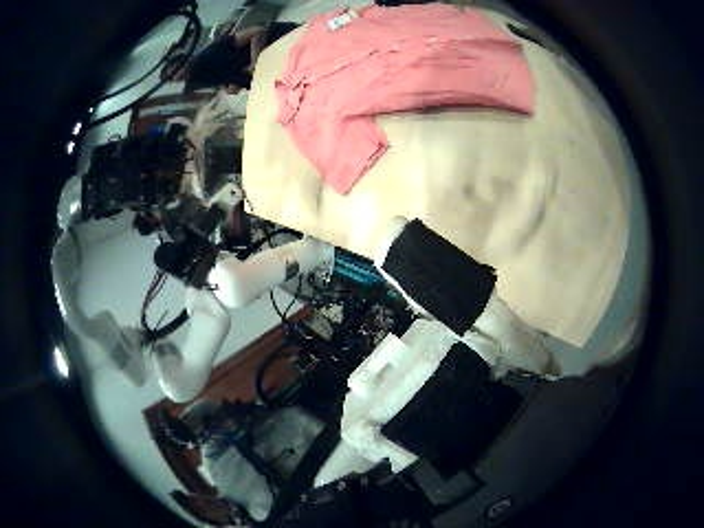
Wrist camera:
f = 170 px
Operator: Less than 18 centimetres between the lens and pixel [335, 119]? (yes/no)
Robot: no
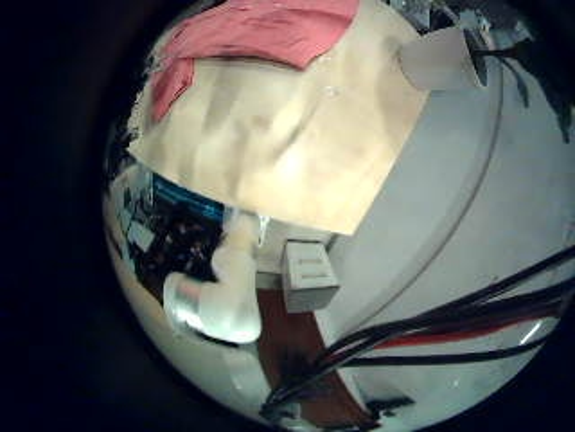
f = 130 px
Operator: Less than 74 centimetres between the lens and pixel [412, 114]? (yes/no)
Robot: yes
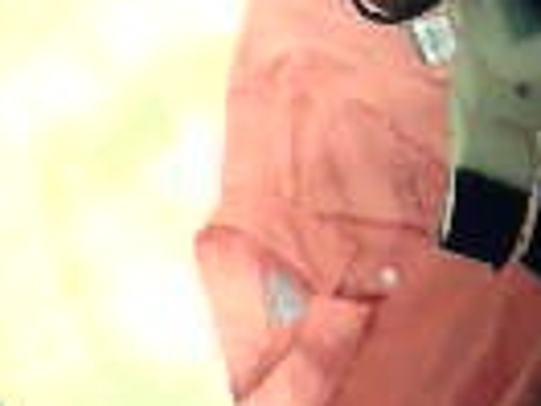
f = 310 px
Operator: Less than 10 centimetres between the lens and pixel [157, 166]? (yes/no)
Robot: no
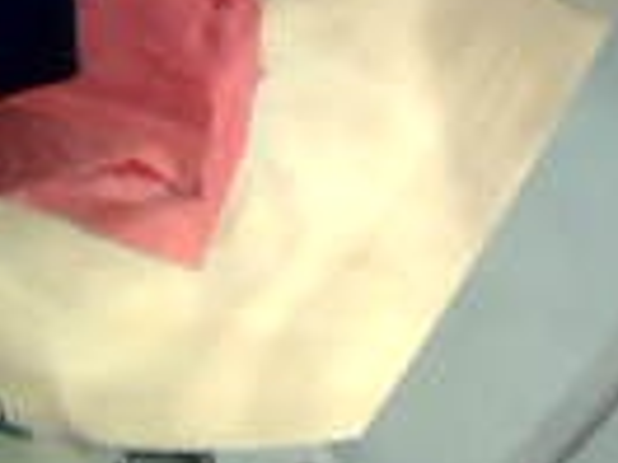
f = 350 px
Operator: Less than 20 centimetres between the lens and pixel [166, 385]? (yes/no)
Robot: no
